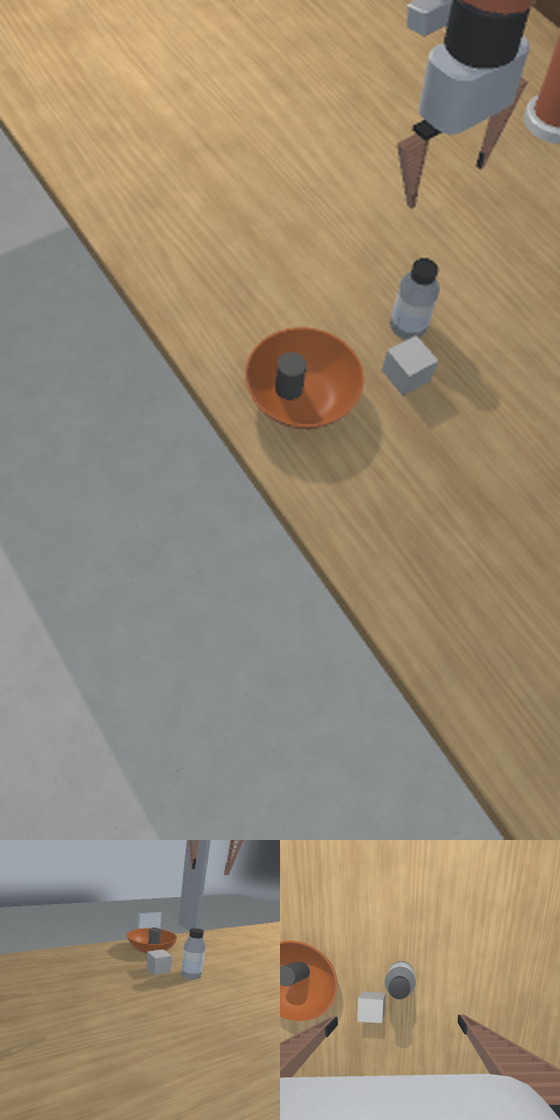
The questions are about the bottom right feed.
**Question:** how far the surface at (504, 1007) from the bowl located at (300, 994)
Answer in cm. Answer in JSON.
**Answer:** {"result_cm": 39}

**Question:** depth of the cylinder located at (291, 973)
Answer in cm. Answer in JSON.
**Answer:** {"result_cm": 31}

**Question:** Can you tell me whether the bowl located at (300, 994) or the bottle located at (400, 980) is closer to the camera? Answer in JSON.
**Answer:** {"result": "bottle"}

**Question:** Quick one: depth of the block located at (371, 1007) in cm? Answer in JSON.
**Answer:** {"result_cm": 34}

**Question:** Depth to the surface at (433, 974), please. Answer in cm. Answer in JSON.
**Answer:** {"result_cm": 38}

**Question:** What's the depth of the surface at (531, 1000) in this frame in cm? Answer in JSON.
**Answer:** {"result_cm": 41}

